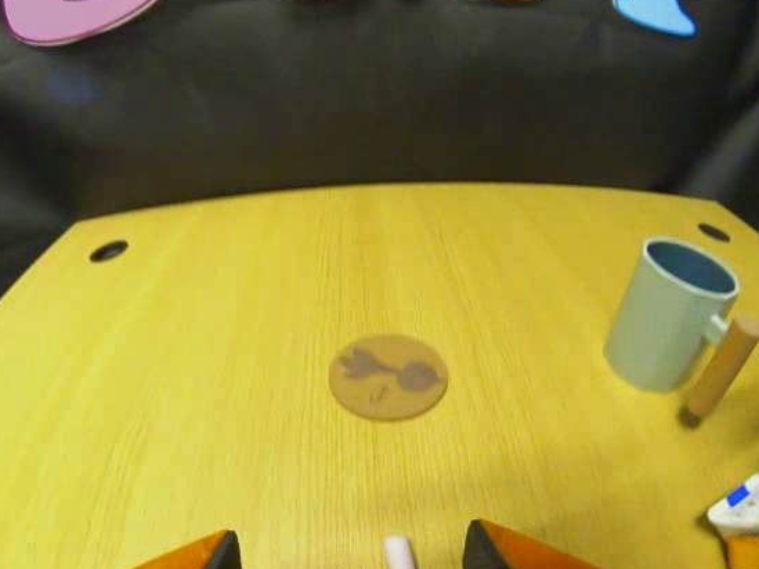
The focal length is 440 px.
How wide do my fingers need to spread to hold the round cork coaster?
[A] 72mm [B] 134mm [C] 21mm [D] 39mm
[A]
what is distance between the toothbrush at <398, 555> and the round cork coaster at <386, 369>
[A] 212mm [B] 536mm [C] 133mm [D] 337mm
[C]
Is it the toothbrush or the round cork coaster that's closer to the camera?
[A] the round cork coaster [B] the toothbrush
[B]
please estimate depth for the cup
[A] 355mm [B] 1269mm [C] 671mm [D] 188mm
[D]
